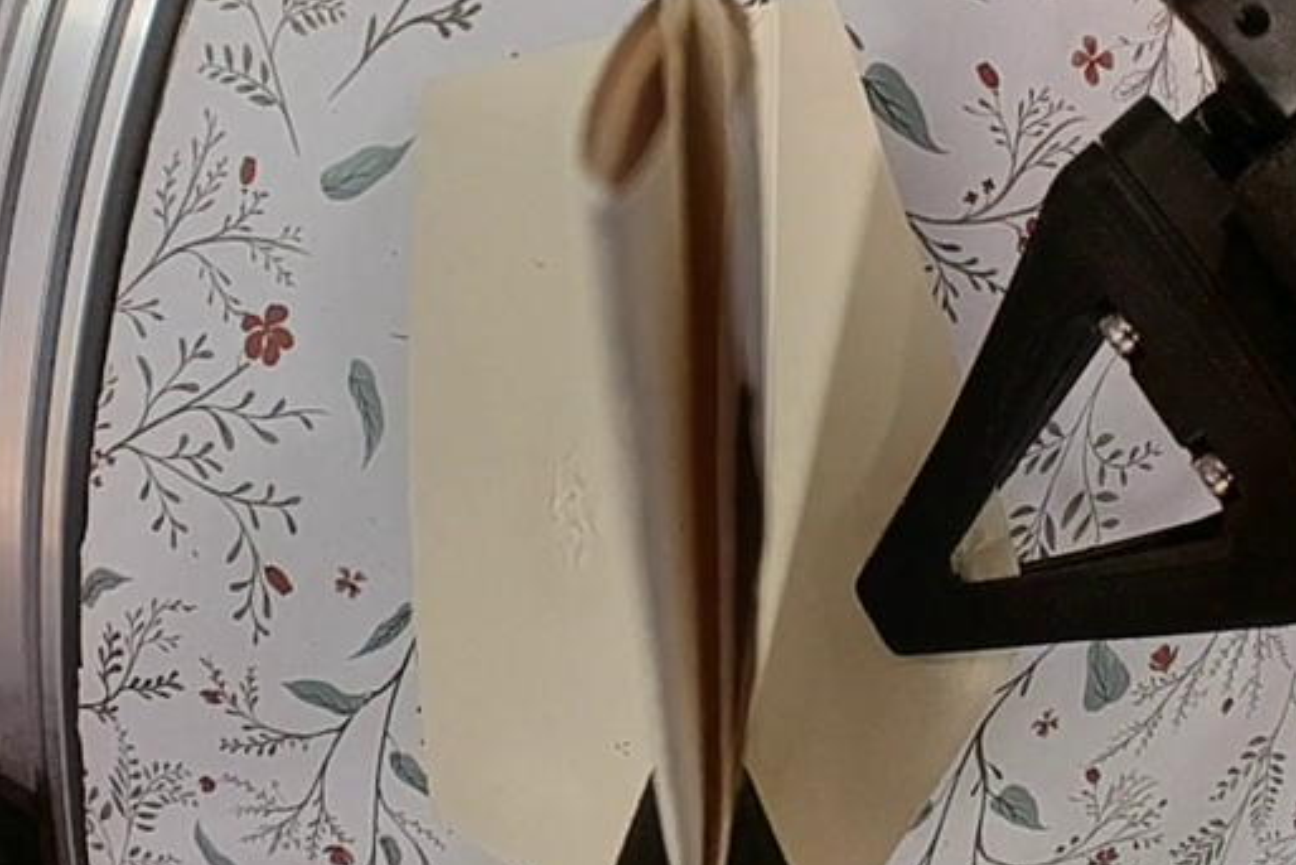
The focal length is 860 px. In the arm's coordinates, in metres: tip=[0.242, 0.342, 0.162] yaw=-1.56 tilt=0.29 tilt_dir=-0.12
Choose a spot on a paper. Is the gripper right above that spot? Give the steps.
Paper: pixel (535, 697)
Where the gripper would land: (673, 451)
Offset right in the image ≈ -0.037 m
Offset up in the image ≈ -0.051 m
Image right, in the arm's axes = (cos(yaw), sin(yaw)) = (cos(-1.56), sin(-1.56)) = (0.011, -1.000)
Image up, in the arm's axes = (-sin(yaw), cos(yaw)) = (1.000, 0.011)
Move = offset right × image right + offset up × image up = -0.037 × (0.011, -1.000) + (-0.051) × (1.000, 0.011) = (-0.051, 0.036) m
Goal = tip + move = (0.242, 0.342) + (-0.051, 0.036) = (0.191, 0.378) m
Length of the move = √((-0.051)² + 0.036²) = 0.062 m
Lined up (within 0.02 m)? 0.062 ≥ 0.02, so no
